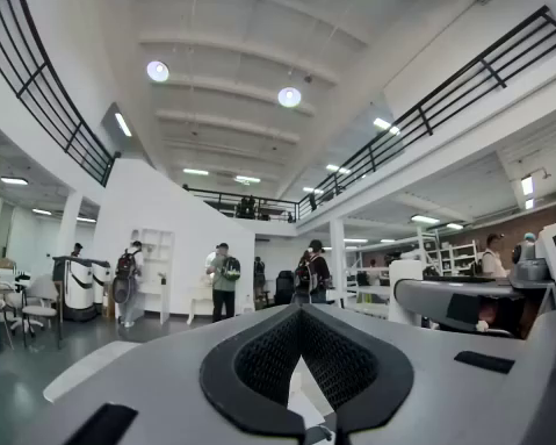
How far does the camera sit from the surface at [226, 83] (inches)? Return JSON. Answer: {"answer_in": 167.1}
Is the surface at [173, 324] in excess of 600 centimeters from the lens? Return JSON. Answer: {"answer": false}
